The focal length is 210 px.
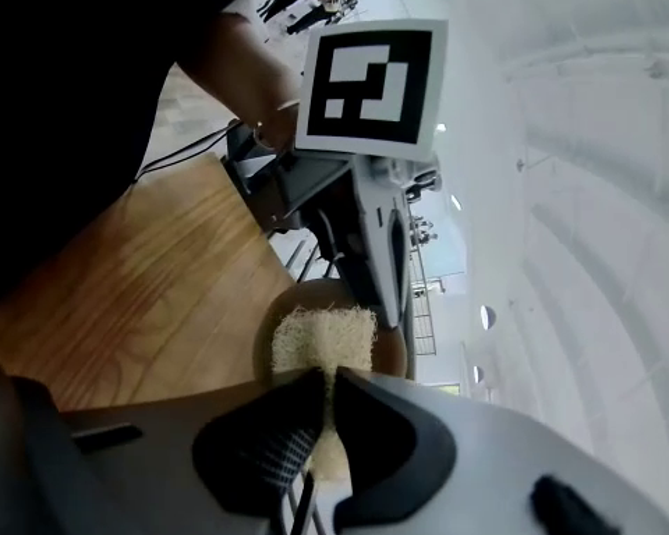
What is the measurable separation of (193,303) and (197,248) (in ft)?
0.334

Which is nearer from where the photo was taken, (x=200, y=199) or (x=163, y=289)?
(x=163, y=289)

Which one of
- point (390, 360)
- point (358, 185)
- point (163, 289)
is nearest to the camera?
point (358, 185)

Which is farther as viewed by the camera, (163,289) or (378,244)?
(163,289)

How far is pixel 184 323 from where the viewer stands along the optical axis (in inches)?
11.93

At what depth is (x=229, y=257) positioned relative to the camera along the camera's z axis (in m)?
0.418

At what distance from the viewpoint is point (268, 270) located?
52.2 cm

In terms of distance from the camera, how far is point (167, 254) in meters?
0.297

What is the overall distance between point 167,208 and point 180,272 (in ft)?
0.384

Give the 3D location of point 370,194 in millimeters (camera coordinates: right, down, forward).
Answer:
(21, -43, 118)

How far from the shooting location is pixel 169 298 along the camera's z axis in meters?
0.288

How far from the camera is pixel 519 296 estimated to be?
14.457 ft

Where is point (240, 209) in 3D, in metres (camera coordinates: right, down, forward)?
(-0.224, -0.138, 0.465)

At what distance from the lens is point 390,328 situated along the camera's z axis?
15.8cm

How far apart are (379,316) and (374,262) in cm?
4.9

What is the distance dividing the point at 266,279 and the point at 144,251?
287 millimetres

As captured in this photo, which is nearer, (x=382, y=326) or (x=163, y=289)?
(x=382, y=326)

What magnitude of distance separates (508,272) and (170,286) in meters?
6.550

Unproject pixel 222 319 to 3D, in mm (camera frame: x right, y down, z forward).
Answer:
(-218, 102, 373)

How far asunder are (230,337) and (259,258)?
20.5cm

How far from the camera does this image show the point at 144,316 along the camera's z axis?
0.245 m

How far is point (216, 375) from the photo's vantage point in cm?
33.2

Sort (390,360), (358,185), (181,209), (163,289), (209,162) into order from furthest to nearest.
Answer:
(209,162)
(181,209)
(163,289)
(390,360)
(358,185)
